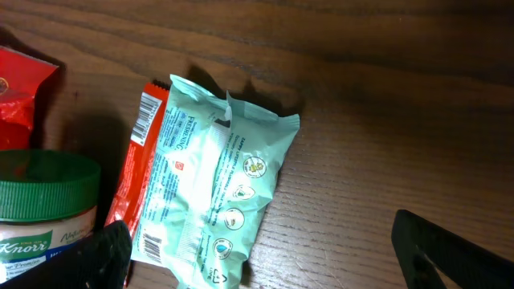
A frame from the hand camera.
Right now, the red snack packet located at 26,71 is 209 millimeters from the gripper tips.
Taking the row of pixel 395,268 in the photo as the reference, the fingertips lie above it.
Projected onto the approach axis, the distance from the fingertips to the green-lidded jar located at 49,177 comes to 59 millimeters.
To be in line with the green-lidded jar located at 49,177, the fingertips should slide 123 millimeters to the left.
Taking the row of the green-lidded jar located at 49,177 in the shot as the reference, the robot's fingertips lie below it.
